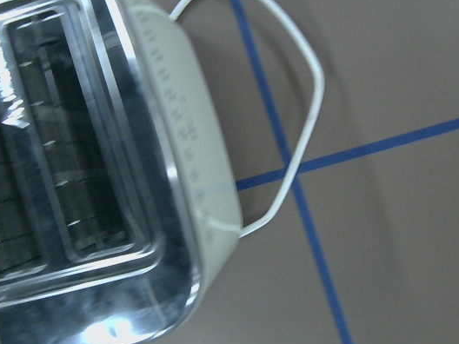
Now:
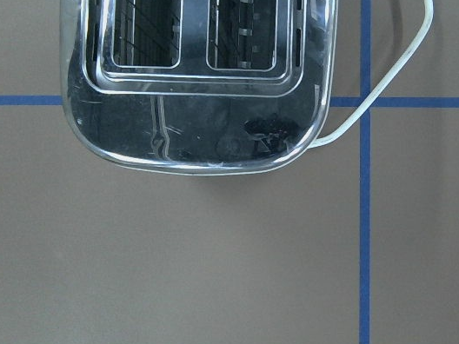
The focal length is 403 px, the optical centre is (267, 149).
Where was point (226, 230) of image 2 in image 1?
[200, 332]
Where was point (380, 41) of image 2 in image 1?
[286, 108]
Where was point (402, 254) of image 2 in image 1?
[372, 306]
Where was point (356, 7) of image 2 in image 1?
[254, 83]
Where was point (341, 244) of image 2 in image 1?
[311, 314]
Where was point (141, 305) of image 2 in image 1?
out of view
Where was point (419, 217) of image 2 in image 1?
[377, 266]
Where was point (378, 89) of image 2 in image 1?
[295, 157]
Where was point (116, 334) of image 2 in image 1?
out of view
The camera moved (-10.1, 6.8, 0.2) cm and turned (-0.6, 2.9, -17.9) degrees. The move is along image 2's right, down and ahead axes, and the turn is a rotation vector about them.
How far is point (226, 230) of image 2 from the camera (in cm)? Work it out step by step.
In image 1: (200, 332)
Lens distortion: small
With the camera's turn undone = (200, 332) rotated by (0.6, -2.9, 17.9) degrees = (126, 297)
Disparity in x = 126 - 226 = -100 px
Pixels from centre = 126 - 267 = -141 px
Depth = (focal length · move right - pixels from centre · move ahead) / disparity = (403 · (-10.1) - (-141) · 0.2) / (-100) = (-4070.3 - (-28.2)) / (-100) = -4042.1 / (-100) = 40.4 cm
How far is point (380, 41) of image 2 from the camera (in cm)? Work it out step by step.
In image 1: (286, 108)
Lens distortion: small
With the camera's turn undone = (286, 108) rotated by (0.6, -2.9, 17.9) degrees = (278, 109)
Disparity in x = 278 - 380 = -102 px
Pixels from centre = 278 - 267 = 11 px
Depth = (focal length · move right - pixels from centre · move ahead) / disparity = (403 · (-10.1) - 11 · 0.2) / (-102) = (-4070.3 - 2.2) / (-102) = -4072.5 / (-102) = 39.9 cm
